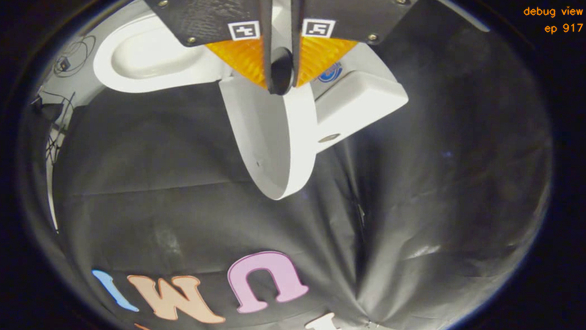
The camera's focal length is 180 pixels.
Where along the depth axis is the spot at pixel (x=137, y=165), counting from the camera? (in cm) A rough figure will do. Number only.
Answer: 51
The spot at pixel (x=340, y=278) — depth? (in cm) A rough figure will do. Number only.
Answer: 67
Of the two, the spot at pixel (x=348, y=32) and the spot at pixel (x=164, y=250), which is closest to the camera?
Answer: spot at pixel (x=348, y=32)
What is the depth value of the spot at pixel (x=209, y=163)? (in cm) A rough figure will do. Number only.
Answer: 64
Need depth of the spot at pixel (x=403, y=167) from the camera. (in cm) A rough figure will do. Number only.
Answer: 48
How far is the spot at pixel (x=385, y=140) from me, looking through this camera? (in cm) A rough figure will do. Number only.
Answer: 50
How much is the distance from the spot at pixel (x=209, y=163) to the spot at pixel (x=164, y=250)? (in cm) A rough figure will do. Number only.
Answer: 45
